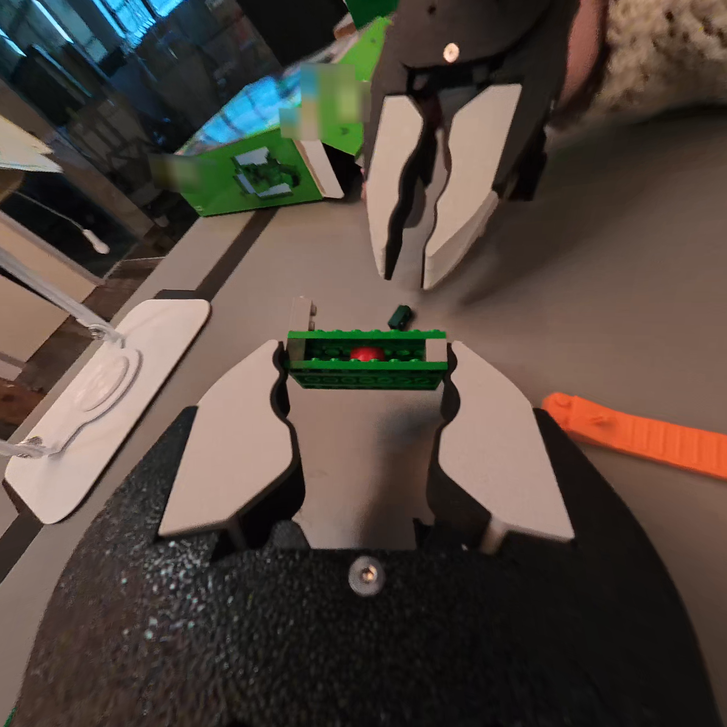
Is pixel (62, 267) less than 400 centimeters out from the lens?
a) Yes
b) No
a) Yes
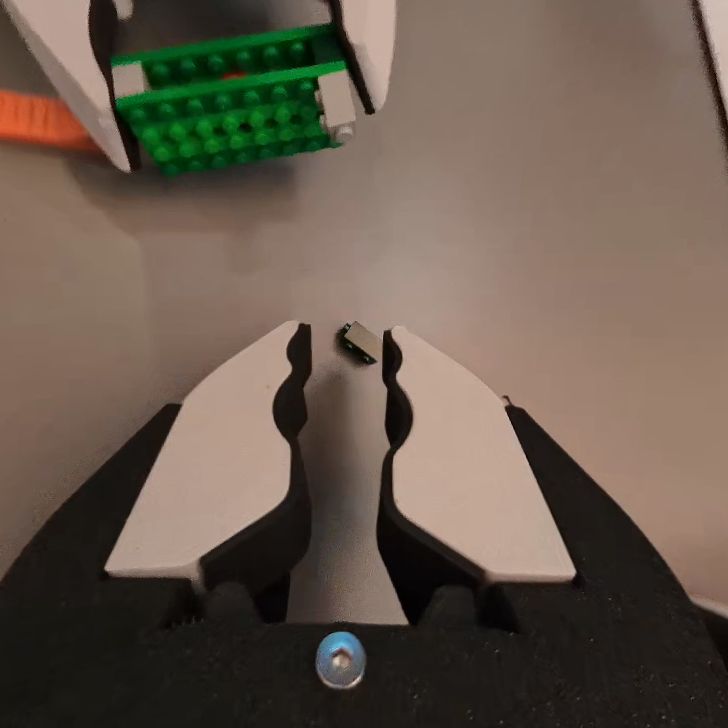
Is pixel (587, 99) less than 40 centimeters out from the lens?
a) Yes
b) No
a) Yes
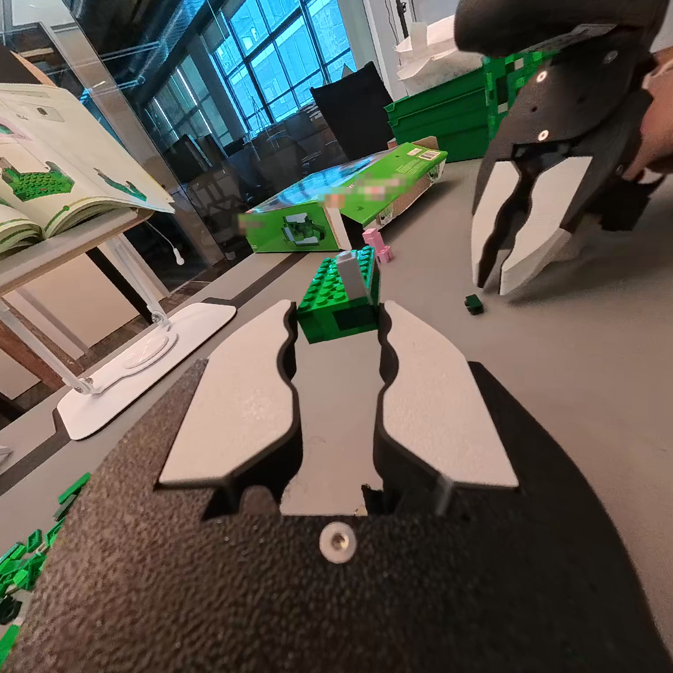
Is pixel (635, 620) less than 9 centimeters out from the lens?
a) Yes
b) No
a) Yes
